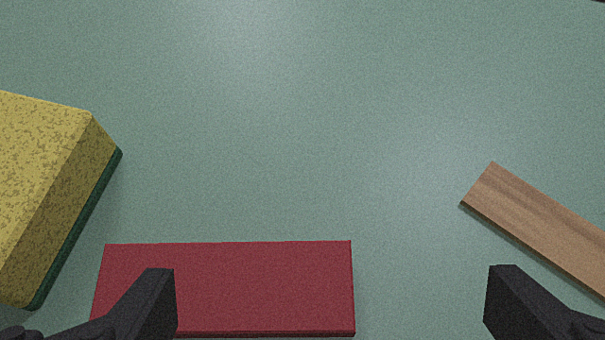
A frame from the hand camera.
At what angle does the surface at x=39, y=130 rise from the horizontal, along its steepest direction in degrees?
about 0 deg
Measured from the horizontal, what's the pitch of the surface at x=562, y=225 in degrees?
about 0 deg
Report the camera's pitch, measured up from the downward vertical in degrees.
about 27 deg
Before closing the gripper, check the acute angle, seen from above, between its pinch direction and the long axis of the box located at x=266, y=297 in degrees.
about 1 deg
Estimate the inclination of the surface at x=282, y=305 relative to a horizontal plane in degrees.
about 0 deg
